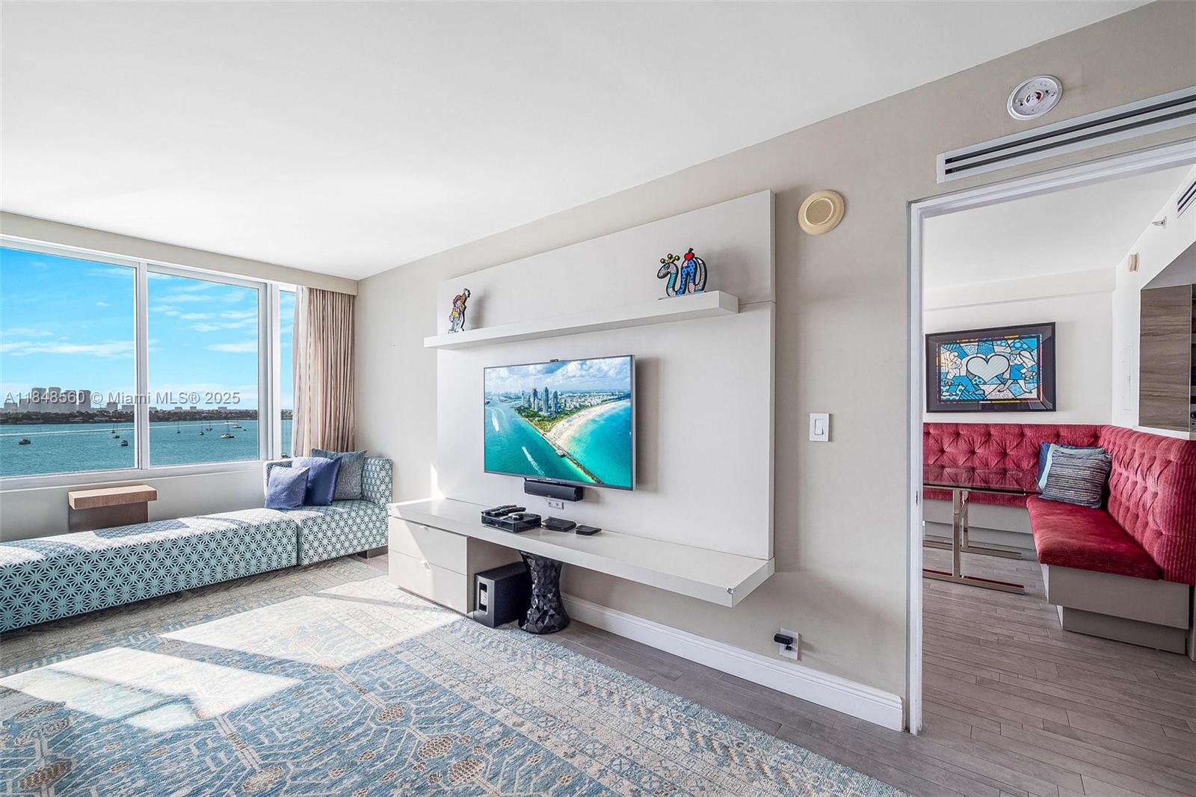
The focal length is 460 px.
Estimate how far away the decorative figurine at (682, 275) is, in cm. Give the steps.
Edges: (656, 273), (707, 273)
Physical size ≈ 23.5 cm
Apparent size = 707 - 656 = 51 px
Depth = focal length · physical size / apparent size = 460 · 23.5 / 51 = 212.0 cm
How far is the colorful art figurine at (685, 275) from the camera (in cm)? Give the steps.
Edges: (656, 273), (707, 273)
Physical size ≈ 23.5 cm
Apparent size = 707 - 656 = 51 px
Depth = focal length · physical size / apparent size = 460 · 23.5 / 51 = 212.0 cm
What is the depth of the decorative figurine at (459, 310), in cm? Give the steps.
Edges: (464, 287), (456, 332)
Physical size ≈ 30.9 cm
Apparent size = √((464 - 456)² + (332 - 287)²) = 46 px
Depth = focal length · physical size / apparent size = 460 · 30.9 / 46 = 309.0 cm
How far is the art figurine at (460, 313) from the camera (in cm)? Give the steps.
Edges: (464, 287), (457, 332)
Physical size ≈ 30.8 cm
Apparent size = √((464 - 457)² + (332 - 287)²) = 46 px
Depth = focal length · physical size / apparent size = 460 · 30.8 / 46 = 308.0 cm
